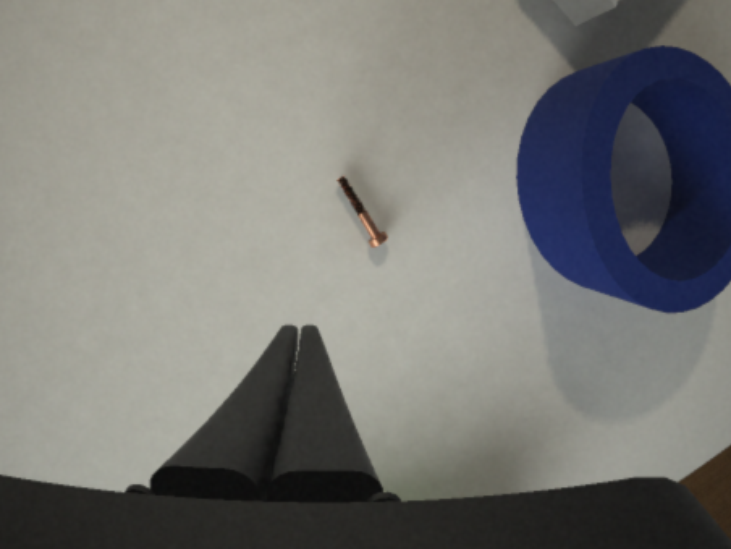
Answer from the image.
distance camera the bolt near (x=363, y=214)
Give it in centimetres. Digits only.

19.2

Is the separation between point (x=602, y=144) and the camera under 8 centimeters?

nope

Let me know the depth of point (x=165, y=5). Give it in centimetres. Digits only.

17.1

Let me know the depth of point (x=88, y=332). Give it in centimetres. Digits only.

18.4

Which is farther out, point (x=694, y=434) or point (x=411, y=209)?

point (x=694, y=434)

What's the depth of point (x=477, y=383) in this frame in centimetres? Digits only.

21.8

